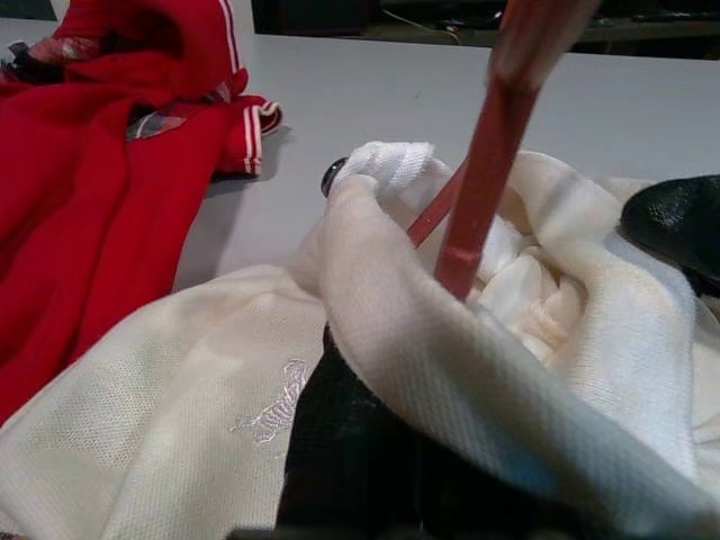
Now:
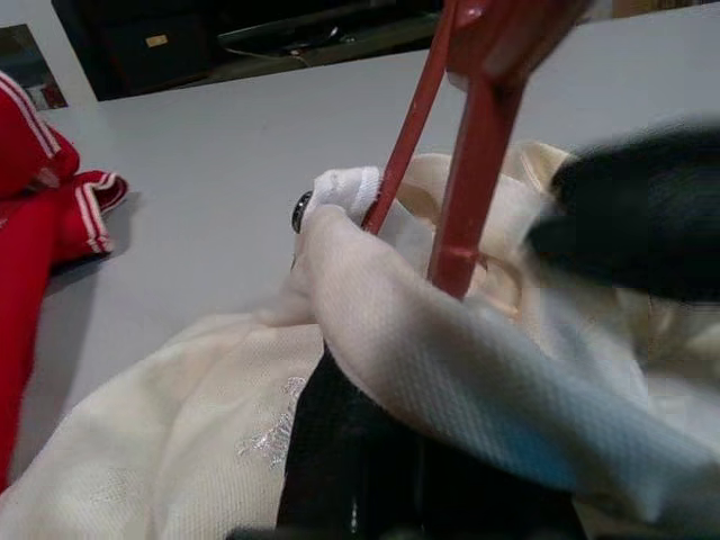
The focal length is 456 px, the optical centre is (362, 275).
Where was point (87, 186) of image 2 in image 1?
[254, 107]
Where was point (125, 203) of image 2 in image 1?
[275, 133]
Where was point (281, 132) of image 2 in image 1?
[435, 104]
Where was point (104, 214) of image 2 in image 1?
[261, 137]
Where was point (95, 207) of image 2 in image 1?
[257, 129]
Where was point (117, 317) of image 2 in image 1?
[256, 238]
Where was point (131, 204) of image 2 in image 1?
[281, 136]
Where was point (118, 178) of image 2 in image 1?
[277, 108]
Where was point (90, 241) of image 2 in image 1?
[246, 160]
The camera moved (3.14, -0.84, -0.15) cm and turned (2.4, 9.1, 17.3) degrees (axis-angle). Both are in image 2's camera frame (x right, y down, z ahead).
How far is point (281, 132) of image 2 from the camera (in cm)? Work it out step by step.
Same point in image 1: (435, 104)
Lens distortion: small
Corrected for the turn = (435, 104) rotated by (-2.4, -9.1, -17.3) degrees = (312, 123)
Parallax in x = 312 - 281 = 31 px
Pixels from centre = 312 - 362 = -50 px
Depth = (focal length * move right - pixels from centre * move ahead) / parallax = (456 * 3.14 - (-50) * (-0.15)) / 31 = (1431.84 - 7.5) / 31 = 1424.34 / 31 = 45.9 cm
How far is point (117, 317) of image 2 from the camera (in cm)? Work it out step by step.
Same point in image 1: (256, 238)
Lens distortion: small
Corrected for the turn = (256, 238) rotated by (-2.4, -9.1, -17.3) degrees = (174, 302)
Parallax in x = 174 - 117 = 57 px
Pixels from centre = 174 - 362 = -188 px
Depth = (focal length * move right - pixels from centre * move ahead) / parallax = (456 * 3.14 - (-188) * (-0.15)) / 57 = (1431.84 - 28.2) / 57 = 1403.64 / 57 = 24.6 cm
